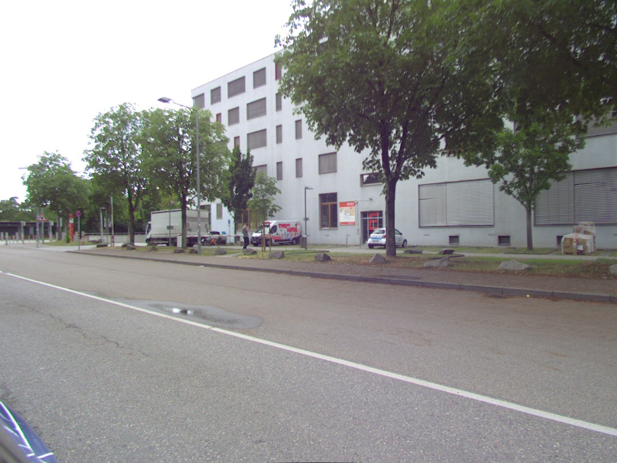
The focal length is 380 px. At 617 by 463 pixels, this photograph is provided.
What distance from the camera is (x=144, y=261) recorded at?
20.9 meters

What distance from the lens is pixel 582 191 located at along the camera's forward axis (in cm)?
2382

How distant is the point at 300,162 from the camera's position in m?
40.1

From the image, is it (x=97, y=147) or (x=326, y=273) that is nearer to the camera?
(x=326, y=273)

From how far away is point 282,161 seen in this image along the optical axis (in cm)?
4160

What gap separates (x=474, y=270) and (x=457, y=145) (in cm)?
532

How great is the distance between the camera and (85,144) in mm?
29951

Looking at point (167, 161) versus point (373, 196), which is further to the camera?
point (373, 196)

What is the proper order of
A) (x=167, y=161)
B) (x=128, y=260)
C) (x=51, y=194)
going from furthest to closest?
(x=51, y=194)
(x=167, y=161)
(x=128, y=260)

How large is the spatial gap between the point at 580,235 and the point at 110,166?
1211 inches

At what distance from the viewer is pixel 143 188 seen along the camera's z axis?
30.8 meters

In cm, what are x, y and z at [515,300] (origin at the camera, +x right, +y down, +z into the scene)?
(426, 138, 782)

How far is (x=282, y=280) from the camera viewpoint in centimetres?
1203

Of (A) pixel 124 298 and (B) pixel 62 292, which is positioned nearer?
(A) pixel 124 298

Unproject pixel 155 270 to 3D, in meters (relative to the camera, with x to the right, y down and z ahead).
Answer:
(-6.36, 1.57, 16.25)

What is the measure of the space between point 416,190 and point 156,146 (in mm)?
19802

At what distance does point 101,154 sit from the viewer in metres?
28.8

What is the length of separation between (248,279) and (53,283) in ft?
20.6

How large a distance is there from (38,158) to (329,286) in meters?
50.1

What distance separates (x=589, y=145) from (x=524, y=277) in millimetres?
18953

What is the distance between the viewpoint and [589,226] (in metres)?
21.7

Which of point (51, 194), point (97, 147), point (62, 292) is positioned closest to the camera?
point (62, 292)

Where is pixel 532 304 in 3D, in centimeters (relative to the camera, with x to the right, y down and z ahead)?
(435, 138, 737)
